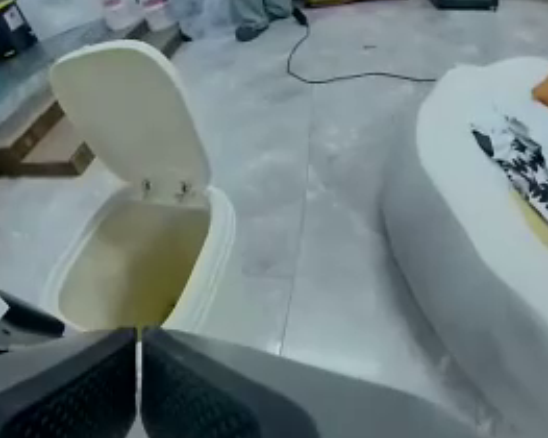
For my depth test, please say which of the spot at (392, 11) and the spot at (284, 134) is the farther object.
That would be the spot at (392, 11).
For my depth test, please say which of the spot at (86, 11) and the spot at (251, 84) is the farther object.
That would be the spot at (86, 11).
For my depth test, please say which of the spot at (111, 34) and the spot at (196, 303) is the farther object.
That would be the spot at (111, 34).
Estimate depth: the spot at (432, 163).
Around 0.63 m.
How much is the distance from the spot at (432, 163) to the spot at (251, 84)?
roughly 1.01 m
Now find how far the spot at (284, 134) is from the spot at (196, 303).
Roughly 0.89 m.
